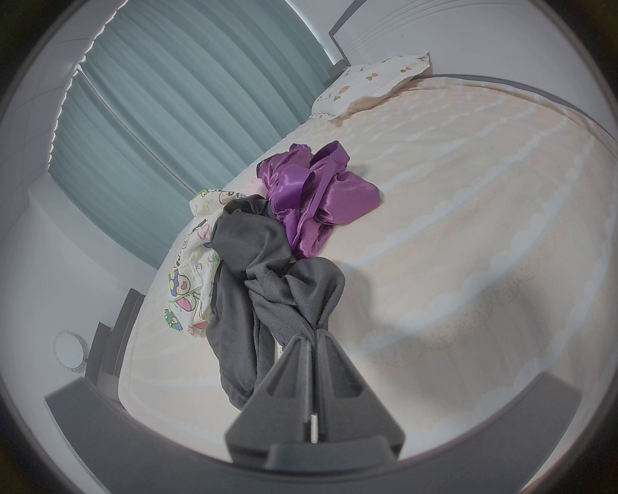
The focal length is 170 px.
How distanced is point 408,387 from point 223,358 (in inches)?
7.22

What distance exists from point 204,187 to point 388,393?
6.144ft

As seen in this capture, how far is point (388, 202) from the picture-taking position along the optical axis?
0.18 m

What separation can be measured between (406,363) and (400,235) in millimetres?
112

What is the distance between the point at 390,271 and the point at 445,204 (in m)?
0.09

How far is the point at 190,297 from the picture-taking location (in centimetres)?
19.6

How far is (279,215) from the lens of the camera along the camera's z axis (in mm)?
215

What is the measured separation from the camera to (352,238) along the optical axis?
0.18 meters

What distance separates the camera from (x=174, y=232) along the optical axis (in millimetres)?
1724

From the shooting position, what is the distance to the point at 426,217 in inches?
5.64

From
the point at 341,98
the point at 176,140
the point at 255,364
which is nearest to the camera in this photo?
the point at 255,364

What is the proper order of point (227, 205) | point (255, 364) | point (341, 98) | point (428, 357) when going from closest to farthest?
1. point (428, 357)
2. point (255, 364)
3. point (227, 205)
4. point (341, 98)

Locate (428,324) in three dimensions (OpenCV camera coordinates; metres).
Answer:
(0.085, 0.055, 0.096)

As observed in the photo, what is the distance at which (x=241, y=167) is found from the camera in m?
1.40

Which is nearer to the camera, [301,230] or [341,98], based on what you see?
[301,230]

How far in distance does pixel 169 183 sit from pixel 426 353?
6.775 ft

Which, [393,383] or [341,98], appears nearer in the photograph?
[393,383]

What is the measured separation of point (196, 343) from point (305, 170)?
328mm

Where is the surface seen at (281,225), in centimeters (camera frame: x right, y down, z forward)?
(-3.2, -2.5, 19.3)

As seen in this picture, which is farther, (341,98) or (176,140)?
(176,140)

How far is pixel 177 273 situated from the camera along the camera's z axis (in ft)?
0.62

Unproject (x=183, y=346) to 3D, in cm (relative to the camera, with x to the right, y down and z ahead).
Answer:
(-24.8, 19.6, 25.1)

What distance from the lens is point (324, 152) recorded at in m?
0.22
